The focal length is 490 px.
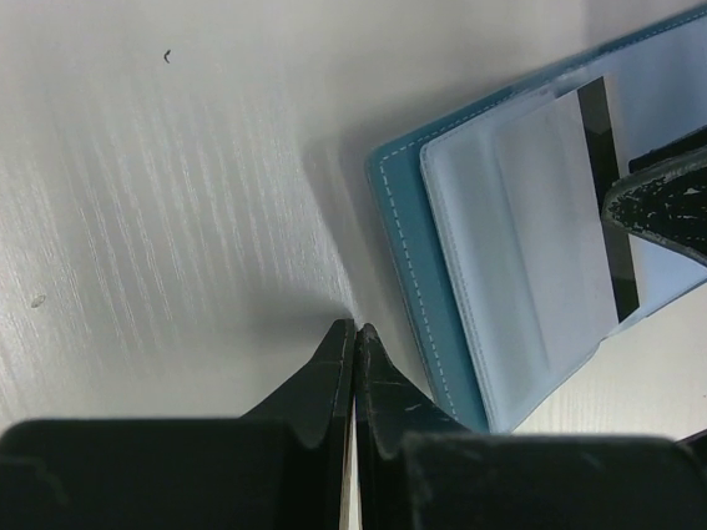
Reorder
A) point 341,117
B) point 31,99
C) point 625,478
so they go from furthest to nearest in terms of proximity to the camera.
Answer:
point 341,117 > point 31,99 > point 625,478

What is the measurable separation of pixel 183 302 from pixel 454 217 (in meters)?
0.077

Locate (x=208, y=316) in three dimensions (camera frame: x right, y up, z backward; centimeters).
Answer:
(-4.0, -1.4, -13.5)

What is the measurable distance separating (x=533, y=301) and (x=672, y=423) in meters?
0.126

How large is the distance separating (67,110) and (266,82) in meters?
0.048

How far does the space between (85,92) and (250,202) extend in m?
0.046

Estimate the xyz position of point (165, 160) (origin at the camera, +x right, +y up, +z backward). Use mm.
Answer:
(-48, 26, -123)

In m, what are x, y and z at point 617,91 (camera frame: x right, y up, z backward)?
(0.083, 0.054, -0.153)

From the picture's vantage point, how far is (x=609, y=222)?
157mm

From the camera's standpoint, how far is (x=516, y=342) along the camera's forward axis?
0.491ft

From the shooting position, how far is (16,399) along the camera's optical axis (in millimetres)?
122

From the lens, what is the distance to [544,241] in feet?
0.490

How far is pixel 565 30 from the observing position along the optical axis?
0.505ft

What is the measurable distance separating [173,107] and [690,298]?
0.209 meters

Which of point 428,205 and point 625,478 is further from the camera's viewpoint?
point 428,205

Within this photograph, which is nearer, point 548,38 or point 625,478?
point 625,478

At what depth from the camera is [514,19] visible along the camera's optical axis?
0.147 metres

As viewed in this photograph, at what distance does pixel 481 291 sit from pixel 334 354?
0.052 meters

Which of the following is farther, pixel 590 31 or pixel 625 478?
pixel 590 31

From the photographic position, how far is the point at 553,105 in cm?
14.4

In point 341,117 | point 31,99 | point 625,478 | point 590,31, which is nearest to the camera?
point 625,478

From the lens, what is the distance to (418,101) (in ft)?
0.467

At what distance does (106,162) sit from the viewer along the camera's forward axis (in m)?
0.118
